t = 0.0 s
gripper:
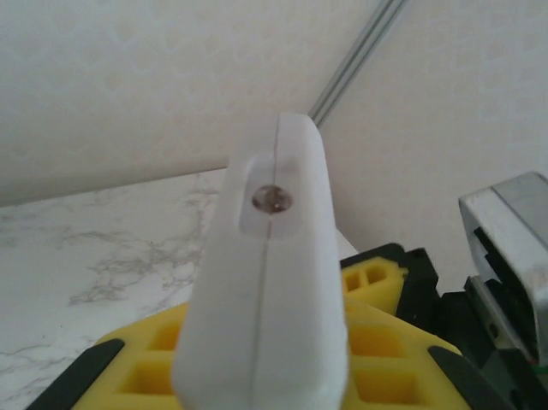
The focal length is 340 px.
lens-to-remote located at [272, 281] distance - 2.1 inches
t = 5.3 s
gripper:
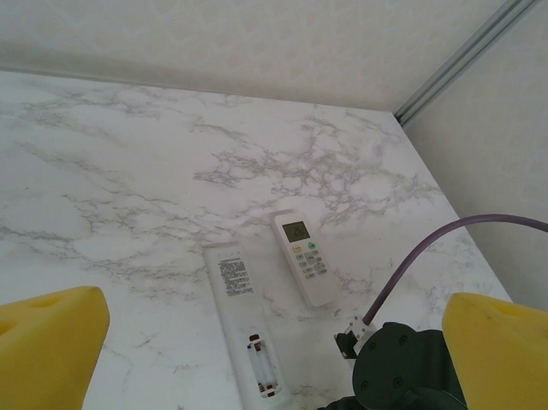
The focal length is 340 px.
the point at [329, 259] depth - 19.0 inches
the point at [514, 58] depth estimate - 26.1 inches
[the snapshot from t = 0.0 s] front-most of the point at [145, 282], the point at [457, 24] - the point at [145, 282]
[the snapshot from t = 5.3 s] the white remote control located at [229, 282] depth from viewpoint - 14.7 inches
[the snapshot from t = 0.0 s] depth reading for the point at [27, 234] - 17.2 inches
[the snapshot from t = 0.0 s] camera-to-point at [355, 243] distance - 33.0 inches
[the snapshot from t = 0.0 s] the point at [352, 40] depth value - 27.6 inches
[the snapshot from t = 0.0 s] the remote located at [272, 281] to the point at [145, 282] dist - 18.4 inches
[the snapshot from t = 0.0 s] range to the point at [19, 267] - 16.0 inches
